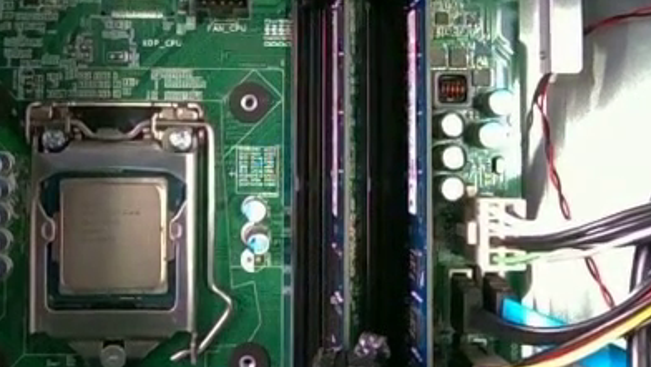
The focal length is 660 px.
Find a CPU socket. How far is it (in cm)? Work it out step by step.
Position in the image: (120, 171)
Opposite edges: (119, 104), (123, 362)
Apparent span = sqrt((123 - 119)^2 + (362 - 104)^2) = 258 px
Actual span ≈ 7.2 cm
Depth = focal length * actual span / apparent span = 660 * 7.2 / 258 = 18.4 cm
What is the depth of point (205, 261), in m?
0.188
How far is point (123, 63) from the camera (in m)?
0.191
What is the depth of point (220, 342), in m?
0.188
